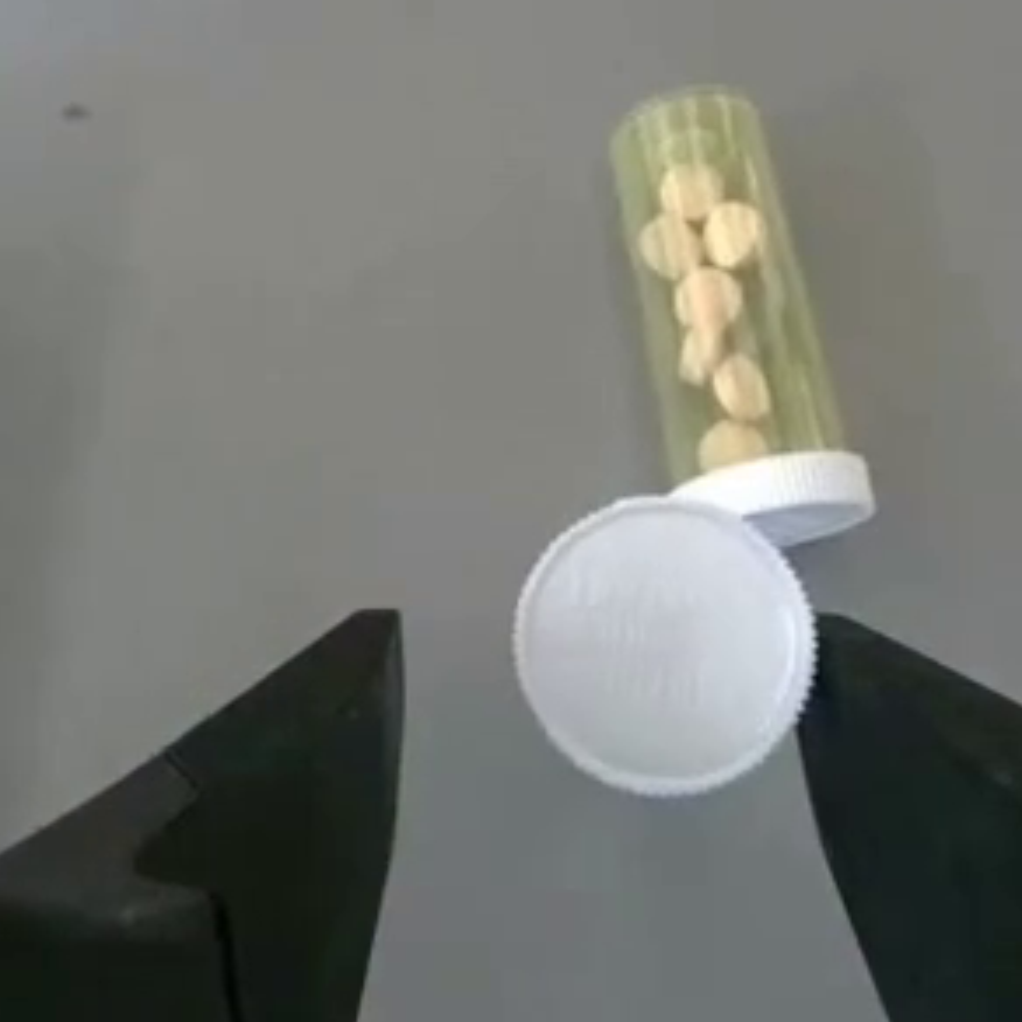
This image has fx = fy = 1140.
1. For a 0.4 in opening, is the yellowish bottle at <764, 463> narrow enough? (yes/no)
no
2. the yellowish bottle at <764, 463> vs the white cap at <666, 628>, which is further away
yellowish bottle
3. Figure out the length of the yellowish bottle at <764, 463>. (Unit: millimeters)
68
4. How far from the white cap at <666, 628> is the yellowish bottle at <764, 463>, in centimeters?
5.2
